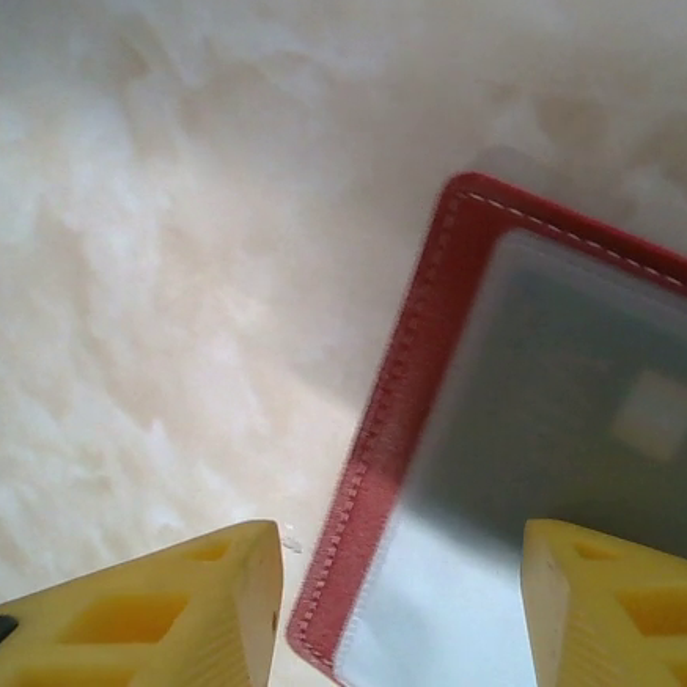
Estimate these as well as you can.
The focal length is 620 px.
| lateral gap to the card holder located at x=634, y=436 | 35 millimetres right |
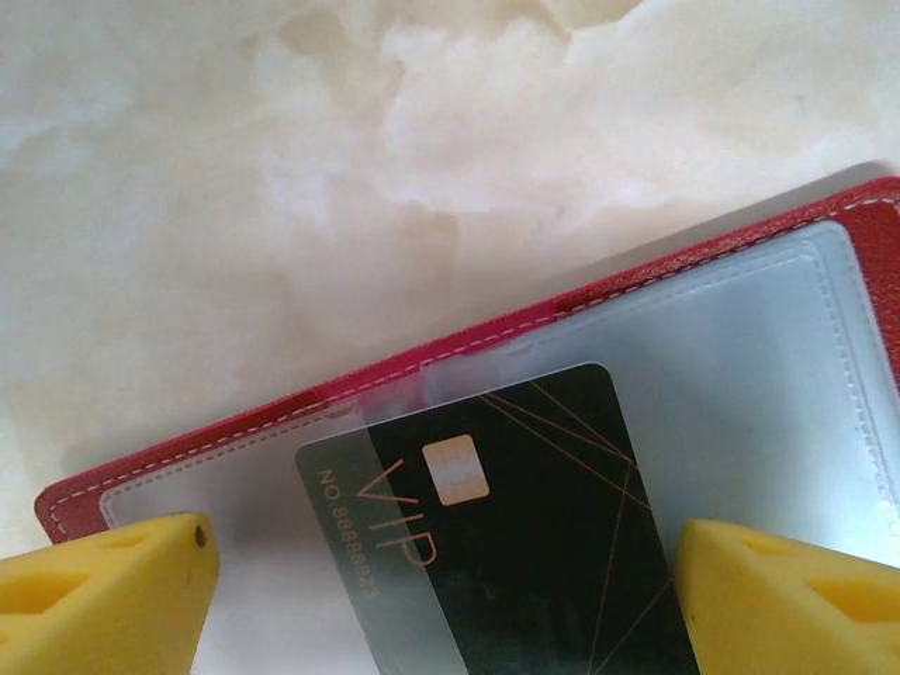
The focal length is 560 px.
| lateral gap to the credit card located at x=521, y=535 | 13 millimetres right |
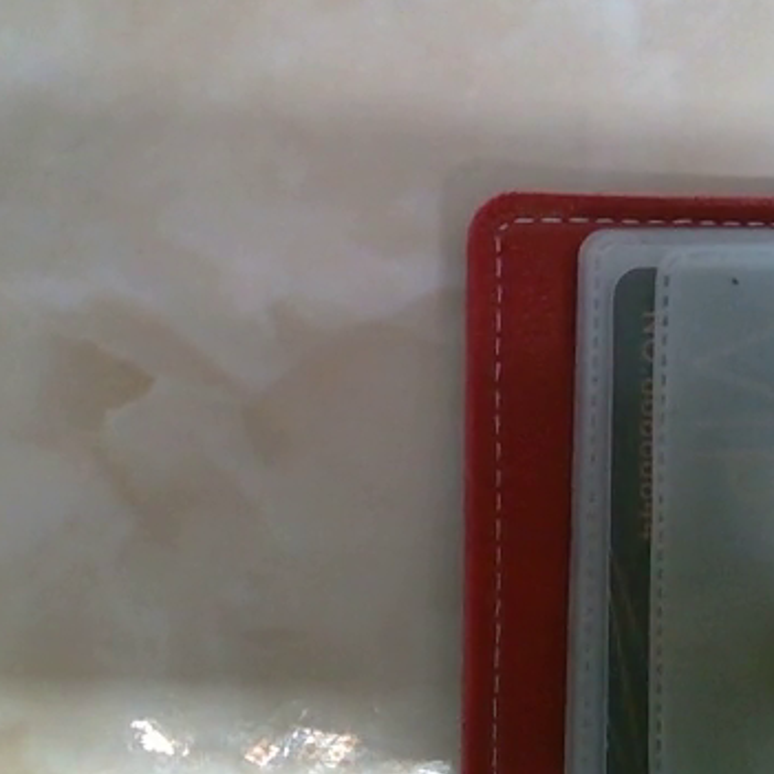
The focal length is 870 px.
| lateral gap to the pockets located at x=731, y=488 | 40 millimetres right |
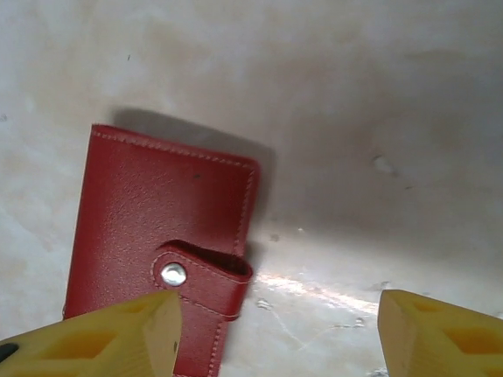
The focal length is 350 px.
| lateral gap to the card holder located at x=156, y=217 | 50 millimetres left |
